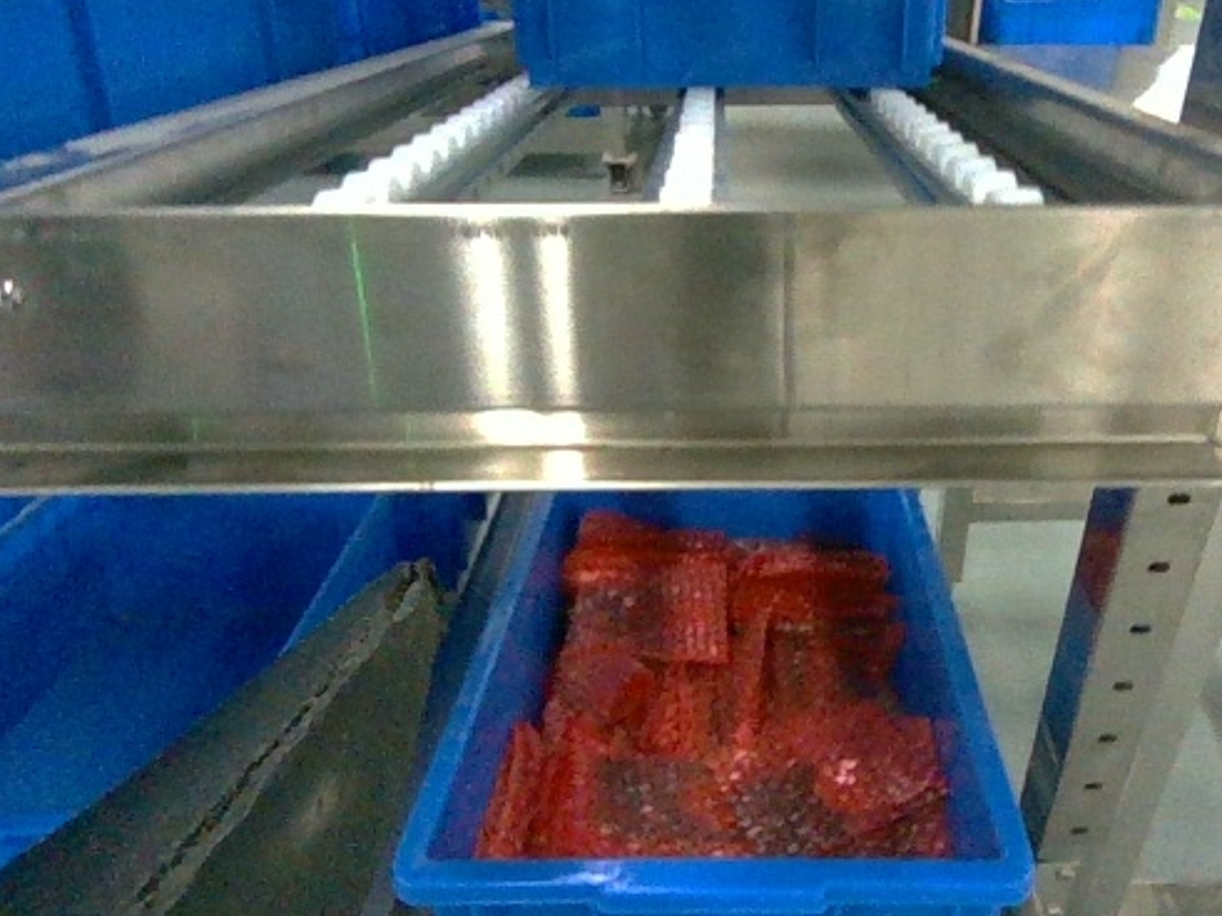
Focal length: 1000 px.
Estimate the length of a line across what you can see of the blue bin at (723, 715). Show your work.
True size: about 34.0 cm
Endpoints: (451, 715), (984, 715)
Size in the image = 984 - 451 = 533 px
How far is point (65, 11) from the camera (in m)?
0.450
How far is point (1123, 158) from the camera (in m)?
0.434
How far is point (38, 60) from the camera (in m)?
0.433
